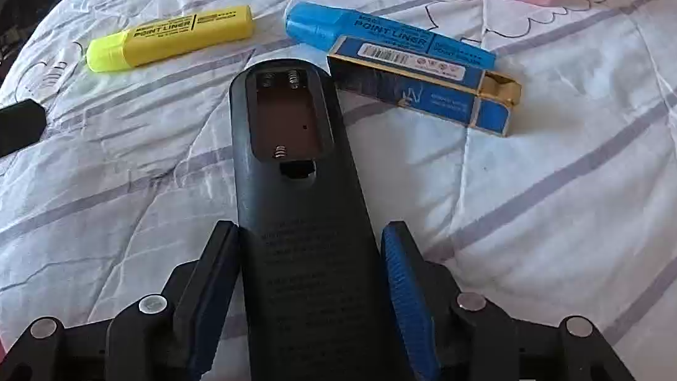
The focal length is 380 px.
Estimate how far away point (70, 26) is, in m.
0.247
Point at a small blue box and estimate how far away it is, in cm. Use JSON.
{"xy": [427, 93], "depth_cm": 14.2}
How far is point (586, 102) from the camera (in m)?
0.137
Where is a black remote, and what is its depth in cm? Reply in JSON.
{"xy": [303, 182], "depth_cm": 11.9}
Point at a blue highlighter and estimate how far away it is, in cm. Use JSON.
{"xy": [378, 31], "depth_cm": 15.8}
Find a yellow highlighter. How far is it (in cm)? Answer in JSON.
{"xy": [173, 37], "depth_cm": 19.1}
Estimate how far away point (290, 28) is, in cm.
17.6
